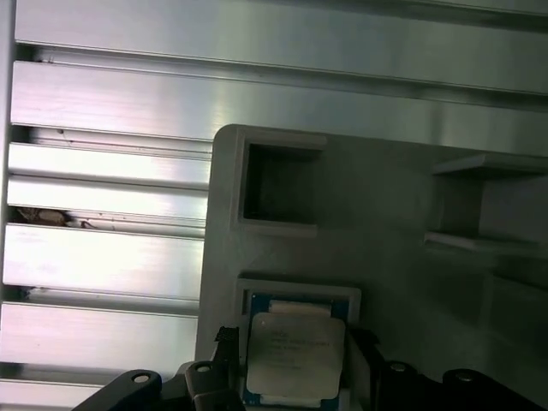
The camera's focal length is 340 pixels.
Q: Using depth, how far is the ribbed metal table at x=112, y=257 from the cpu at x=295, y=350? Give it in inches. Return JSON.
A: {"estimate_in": 4.0}
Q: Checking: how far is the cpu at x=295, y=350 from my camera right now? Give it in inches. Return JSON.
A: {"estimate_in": 6.0}
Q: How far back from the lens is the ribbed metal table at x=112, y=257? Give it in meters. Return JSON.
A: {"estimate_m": 0.169}
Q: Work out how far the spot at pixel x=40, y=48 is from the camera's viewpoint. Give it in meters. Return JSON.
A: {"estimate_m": 0.165}
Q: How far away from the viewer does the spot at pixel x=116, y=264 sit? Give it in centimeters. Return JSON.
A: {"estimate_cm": 16.9}
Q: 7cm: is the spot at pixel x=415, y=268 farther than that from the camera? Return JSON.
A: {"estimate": true}
